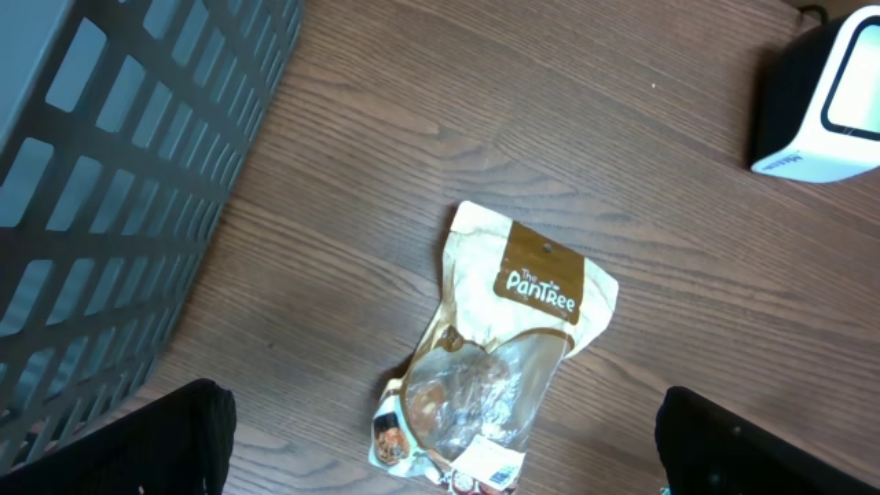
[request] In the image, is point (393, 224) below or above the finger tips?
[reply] above
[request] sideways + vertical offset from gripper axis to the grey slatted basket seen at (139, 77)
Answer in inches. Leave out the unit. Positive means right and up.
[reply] -4.3, 2.3
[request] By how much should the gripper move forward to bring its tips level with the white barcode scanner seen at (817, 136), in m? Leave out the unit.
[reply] 0.288
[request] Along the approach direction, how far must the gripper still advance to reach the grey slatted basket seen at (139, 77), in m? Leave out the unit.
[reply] 0.101
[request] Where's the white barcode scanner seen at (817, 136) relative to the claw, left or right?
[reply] right
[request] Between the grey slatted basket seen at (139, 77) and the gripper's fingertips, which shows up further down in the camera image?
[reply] the gripper's fingertips
